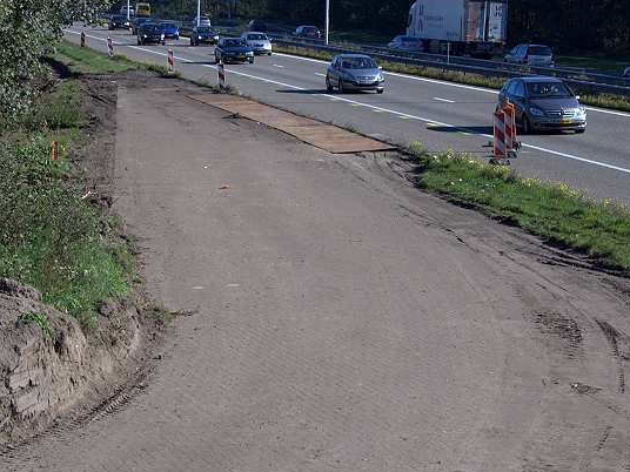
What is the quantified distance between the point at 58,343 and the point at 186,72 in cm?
4128

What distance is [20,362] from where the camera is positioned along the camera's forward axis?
7597 millimetres

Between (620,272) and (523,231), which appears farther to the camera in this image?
(523,231)

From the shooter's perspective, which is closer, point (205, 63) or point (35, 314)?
point (35, 314)

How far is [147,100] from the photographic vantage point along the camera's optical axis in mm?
33737

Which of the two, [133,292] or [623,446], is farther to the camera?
[133,292]

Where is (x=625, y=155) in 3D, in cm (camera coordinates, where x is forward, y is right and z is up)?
(2446, 751, 194)

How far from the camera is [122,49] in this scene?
65.7m

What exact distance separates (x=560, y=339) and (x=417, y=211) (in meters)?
6.63

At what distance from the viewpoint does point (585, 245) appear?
13779mm

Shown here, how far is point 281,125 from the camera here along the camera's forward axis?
1085 inches

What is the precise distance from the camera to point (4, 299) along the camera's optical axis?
7885mm

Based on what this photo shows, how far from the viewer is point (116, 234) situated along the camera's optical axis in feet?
45.1

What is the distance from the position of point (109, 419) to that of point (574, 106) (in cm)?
2274

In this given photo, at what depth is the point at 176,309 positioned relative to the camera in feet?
35.1

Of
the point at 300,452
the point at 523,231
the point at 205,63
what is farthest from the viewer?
the point at 205,63

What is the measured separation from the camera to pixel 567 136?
28.0 metres

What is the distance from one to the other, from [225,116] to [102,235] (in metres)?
16.7

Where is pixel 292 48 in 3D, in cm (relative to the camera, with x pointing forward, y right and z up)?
(6698, -151, 1233)

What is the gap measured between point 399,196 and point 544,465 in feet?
35.8

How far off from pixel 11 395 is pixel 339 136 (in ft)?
60.0

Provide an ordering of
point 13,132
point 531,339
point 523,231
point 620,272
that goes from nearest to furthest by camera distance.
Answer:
point 531,339, point 620,272, point 523,231, point 13,132

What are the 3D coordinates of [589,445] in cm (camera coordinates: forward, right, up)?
(736, 202, -154)
